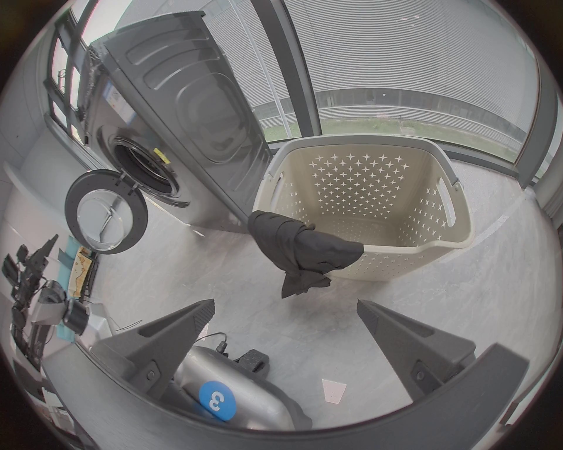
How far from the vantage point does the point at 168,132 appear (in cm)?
26.2

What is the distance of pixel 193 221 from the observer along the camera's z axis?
768 mm

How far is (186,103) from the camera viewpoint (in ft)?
0.92

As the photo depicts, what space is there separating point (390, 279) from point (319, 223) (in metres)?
0.33

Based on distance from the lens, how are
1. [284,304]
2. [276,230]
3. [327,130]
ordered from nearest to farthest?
[276,230] < [284,304] < [327,130]

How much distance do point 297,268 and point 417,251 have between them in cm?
21.2

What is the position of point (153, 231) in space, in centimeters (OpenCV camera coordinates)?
(-110.3, 6.5, 106.4)

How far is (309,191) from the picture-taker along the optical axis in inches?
19.19

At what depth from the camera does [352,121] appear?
66.3cm

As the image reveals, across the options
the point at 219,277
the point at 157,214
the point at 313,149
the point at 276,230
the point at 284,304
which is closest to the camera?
the point at 276,230

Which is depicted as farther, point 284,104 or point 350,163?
point 284,104

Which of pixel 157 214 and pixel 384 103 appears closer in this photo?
pixel 384 103

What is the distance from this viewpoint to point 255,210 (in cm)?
27.4

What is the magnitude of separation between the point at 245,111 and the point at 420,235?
69.2 centimetres

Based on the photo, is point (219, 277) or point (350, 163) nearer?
point (350, 163)

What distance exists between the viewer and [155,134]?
24.4 cm

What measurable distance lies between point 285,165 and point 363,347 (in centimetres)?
58.3

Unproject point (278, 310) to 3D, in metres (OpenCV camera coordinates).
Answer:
(-0.014, 0.308, 0.500)

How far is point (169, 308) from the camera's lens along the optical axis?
2.119 feet

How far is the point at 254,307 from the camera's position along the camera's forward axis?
53.0cm

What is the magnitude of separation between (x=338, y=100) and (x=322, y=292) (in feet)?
2.81

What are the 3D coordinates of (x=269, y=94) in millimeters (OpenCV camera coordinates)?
(-63, -669, 630)

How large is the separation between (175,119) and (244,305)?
64.0cm
